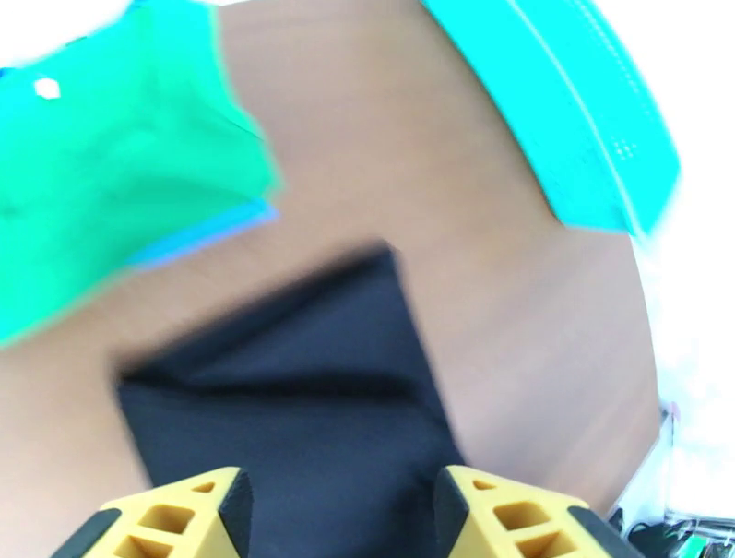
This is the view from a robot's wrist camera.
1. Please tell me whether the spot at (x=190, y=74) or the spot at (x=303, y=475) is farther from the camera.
the spot at (x=303, y=475)
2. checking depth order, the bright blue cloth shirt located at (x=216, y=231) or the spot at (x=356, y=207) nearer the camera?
the bright blue cloth shirt located at (x=216, y=231)
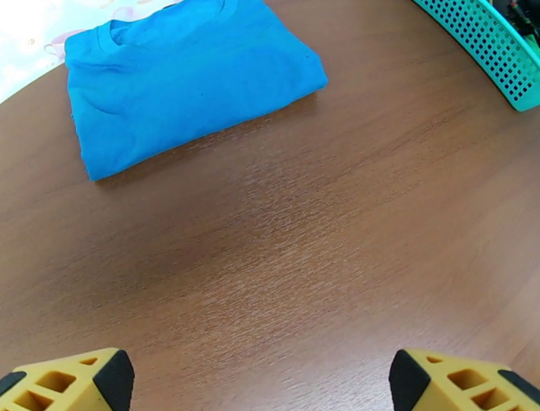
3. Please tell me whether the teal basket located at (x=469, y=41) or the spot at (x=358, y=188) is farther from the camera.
the teal basket located at (x=469, y=41)
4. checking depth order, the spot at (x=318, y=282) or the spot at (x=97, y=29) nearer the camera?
the spot at (x=318, y=282)
